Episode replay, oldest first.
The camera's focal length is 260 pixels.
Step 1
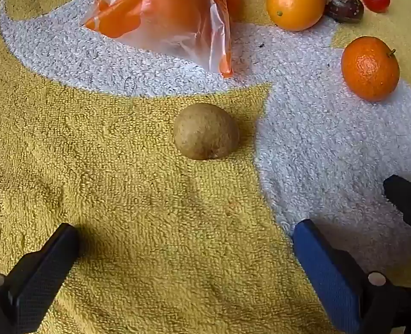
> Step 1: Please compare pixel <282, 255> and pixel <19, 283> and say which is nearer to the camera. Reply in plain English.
It's pixel <19, 283>.
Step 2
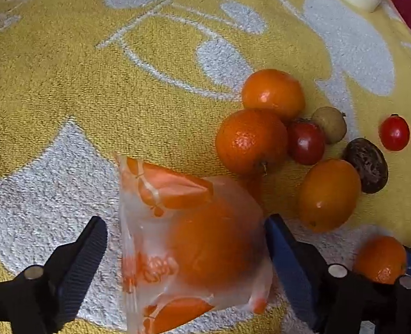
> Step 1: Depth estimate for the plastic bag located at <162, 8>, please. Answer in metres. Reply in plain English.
The plastic bag located at <162, 8> sits about 0.104 m away.
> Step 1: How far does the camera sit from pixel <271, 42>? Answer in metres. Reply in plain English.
Approximately 0.153 m.
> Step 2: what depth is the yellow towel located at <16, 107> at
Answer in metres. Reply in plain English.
Close to 0.136 m.
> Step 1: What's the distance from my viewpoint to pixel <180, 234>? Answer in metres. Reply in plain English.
Maybe 0.111 m.
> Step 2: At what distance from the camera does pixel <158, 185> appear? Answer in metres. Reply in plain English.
It's 0.096 m away.
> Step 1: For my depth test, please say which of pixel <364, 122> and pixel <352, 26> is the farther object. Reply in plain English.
Pixel <352, 26> is more distant.
